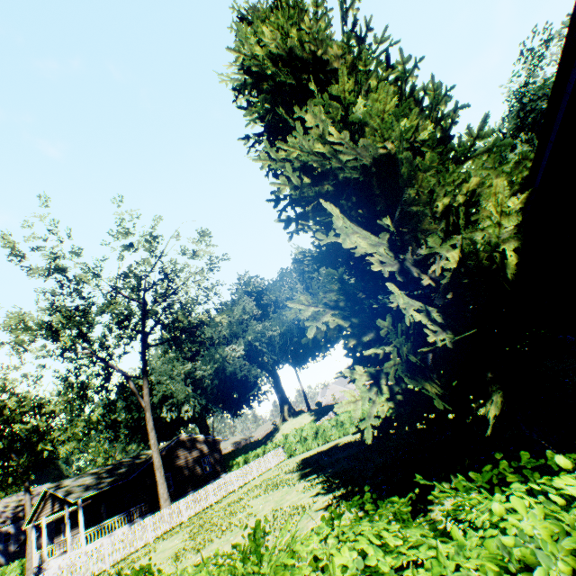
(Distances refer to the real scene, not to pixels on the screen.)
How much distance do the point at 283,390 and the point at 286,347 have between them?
27.9 ft

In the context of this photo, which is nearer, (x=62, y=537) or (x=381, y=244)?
(x=381, y=244)

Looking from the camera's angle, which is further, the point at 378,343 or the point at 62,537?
the point at 62,537

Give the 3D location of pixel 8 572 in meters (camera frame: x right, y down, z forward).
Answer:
(-32.84, 33.47, 33.84)

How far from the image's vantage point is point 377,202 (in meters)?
8.47

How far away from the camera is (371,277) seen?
1006cm

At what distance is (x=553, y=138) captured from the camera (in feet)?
11.6

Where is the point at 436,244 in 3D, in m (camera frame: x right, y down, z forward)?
(2.82, -0.83, 5.49)

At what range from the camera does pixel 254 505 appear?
596 inches

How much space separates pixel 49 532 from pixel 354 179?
66542 mm

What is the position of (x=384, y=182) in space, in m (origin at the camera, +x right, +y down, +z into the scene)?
(2.63, -2.87, 7.83)

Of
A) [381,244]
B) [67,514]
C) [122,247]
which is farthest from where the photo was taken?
[67,514]

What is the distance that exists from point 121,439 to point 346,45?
51069 millimetres

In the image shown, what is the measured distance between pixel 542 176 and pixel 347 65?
8238 mm

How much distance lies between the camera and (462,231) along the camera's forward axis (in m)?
5.25

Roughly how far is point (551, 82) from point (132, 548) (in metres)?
43.2

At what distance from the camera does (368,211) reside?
8398 millimetres

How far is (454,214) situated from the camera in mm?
7016

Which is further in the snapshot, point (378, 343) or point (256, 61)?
point (256, 61)

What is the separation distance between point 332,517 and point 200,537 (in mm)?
15500

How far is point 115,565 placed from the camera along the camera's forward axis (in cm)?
1606

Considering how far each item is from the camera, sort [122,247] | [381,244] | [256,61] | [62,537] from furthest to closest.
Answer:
[62,537]
[122,247]
[256,61]
[381,244]

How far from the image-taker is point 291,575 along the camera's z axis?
4.69ft
